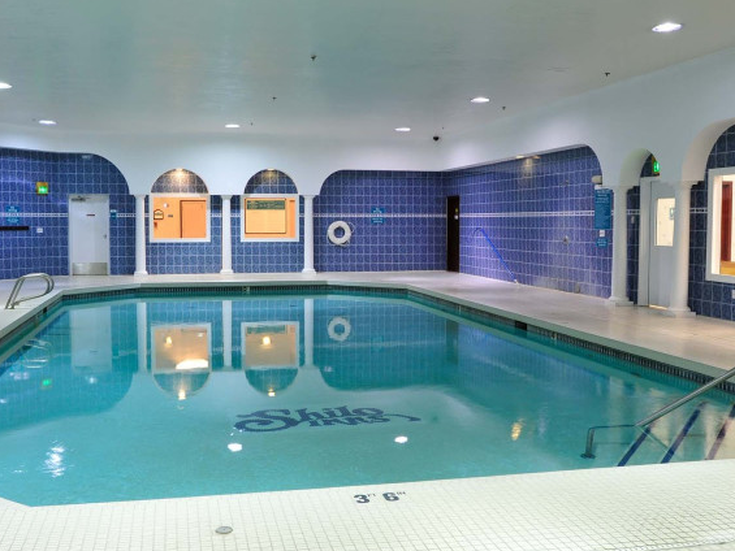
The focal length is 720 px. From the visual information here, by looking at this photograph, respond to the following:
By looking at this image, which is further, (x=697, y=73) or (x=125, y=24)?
(x=697, y=73)

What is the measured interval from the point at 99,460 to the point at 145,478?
1.52ft

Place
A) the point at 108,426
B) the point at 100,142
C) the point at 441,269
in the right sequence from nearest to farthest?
1. the point at 108,426
2. the point at 100,142
3. the point at 441,269

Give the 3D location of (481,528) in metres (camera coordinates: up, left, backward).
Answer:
(-0.95, -0.43, -2.74)

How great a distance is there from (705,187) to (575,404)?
4209 mm

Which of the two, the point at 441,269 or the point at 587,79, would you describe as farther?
the point at 441,269

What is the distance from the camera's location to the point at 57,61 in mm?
7456

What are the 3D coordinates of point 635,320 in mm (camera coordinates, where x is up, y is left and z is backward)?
(-510, -3059, -8420)

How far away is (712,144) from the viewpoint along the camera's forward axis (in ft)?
27.5

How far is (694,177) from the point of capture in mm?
8462

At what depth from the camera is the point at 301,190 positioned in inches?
576

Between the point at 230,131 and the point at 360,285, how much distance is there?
394 cm

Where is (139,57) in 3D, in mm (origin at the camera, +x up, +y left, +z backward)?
(2262, 2364, -7289)

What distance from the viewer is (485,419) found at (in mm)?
5285

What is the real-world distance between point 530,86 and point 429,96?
54.0 inches

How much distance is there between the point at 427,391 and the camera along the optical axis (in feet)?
20.0

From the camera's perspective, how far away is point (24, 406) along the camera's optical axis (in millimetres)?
5493

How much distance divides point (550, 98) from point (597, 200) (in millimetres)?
1627

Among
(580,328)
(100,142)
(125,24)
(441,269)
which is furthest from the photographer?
(441,269)

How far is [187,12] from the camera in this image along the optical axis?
5.70m

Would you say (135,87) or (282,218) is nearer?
(135,87)

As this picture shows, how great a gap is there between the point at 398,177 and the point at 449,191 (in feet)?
4.00

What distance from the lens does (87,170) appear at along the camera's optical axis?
46.1ft
